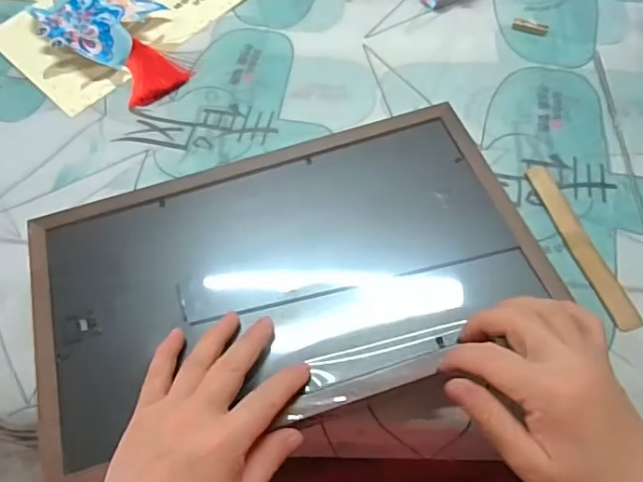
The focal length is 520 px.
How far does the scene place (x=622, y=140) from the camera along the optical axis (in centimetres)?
47.7

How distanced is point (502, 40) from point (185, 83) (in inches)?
12.80

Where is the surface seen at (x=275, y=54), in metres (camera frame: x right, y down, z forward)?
(-0.047, -0.193, 0.530)

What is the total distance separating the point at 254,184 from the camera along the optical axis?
1.341ft

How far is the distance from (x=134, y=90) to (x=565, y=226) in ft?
1.347

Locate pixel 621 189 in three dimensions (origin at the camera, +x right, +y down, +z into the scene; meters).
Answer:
(0.251, -0.044, 0.453)

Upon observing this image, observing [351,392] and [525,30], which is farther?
[525,30]

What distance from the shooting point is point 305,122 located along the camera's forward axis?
0.487m

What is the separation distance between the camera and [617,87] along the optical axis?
0.507 metres

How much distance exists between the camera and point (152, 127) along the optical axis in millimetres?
484

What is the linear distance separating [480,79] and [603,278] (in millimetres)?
219

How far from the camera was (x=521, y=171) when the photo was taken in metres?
0.462

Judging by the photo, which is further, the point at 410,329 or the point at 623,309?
the point at 623,309

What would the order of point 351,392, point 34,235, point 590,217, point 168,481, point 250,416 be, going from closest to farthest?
1. point 168,481
2. point 250,416
3. point 351,392
4. point 34,235
5. point 590,217

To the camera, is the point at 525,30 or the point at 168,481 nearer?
the point at 168,481

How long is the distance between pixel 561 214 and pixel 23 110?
1.652ft

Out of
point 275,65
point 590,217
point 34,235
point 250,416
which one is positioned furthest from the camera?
point 275,65

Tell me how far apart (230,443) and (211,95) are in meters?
0.344

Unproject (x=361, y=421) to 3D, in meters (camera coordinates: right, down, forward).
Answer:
(0.027, 0.123, 0.364)

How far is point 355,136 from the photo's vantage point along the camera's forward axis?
42.0 cm

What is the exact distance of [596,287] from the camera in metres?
0.408

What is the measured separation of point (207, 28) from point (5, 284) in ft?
1.075

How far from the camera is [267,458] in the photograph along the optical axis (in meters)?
0.301
